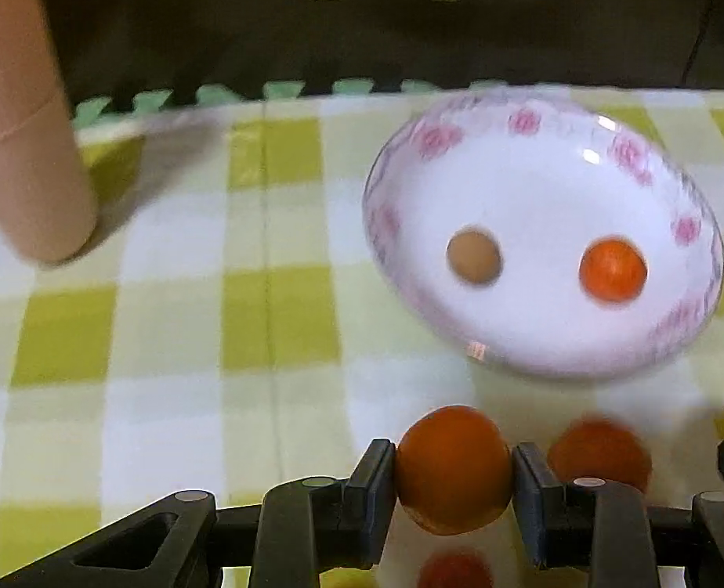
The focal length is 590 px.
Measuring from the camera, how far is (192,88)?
380 millimetres

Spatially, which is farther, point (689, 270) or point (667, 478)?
point (689, 270)

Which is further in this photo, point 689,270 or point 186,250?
point 186,250

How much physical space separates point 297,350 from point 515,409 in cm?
10.2

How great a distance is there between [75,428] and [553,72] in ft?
1.212

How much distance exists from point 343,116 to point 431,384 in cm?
19.0

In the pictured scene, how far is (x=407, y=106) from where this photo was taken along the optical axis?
0.369 meters

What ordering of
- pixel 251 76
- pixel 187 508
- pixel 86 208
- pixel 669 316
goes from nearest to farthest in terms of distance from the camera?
pixel 187 508, pixel 669 316, pixel 86 208, pixel 251 76

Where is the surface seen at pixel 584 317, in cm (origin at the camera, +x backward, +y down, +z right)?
(-27.1, 1.1, 10.8)

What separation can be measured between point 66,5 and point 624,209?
37.6cm

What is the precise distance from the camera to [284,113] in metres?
0.362

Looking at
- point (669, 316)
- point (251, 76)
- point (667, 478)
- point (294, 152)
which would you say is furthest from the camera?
point (251, 76)

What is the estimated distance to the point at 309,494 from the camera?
10.2 cm

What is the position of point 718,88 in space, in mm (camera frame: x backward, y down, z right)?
(-379, -168, 273)

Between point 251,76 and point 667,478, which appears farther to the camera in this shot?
point 251,76

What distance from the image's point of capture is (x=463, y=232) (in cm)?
27.4

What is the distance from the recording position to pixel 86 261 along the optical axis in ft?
0.974

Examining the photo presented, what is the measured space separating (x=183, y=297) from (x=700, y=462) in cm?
26.1

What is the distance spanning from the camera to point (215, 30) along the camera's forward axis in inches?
13.71

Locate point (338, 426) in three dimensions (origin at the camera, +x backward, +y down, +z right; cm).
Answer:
(-24.7, 5.6, -1.1)

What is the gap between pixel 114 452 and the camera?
23.5cm

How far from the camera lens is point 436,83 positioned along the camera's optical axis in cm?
38.9

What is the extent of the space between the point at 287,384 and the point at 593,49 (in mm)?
305
